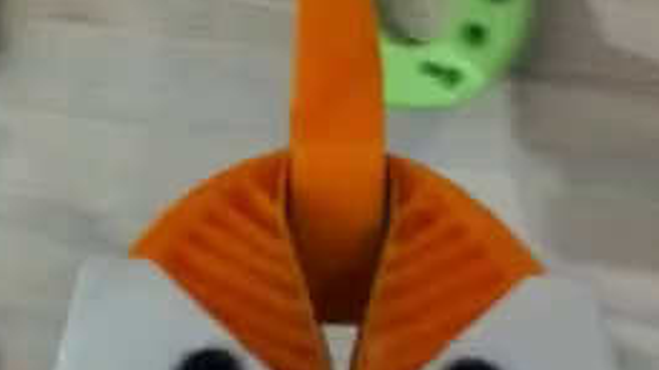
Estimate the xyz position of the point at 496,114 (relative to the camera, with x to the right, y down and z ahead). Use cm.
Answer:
(6.8, -2.9, 37.4)

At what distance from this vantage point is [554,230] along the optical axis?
0.377 metres

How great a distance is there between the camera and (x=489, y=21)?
0.347 metres

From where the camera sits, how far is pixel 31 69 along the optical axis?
44.7 centimetres

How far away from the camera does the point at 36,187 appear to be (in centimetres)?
46.3

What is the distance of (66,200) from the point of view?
0.459 meters

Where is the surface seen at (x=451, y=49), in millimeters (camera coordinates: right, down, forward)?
(47, -53, 354)

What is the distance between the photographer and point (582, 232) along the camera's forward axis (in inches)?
14.71

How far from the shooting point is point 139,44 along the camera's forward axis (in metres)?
0.423

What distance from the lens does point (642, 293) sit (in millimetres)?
371

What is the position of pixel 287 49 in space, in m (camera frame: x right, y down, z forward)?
(-0.018, -0.059, 0.398)

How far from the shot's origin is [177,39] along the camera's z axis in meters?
0.416

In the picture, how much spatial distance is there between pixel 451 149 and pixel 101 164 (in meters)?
0.173
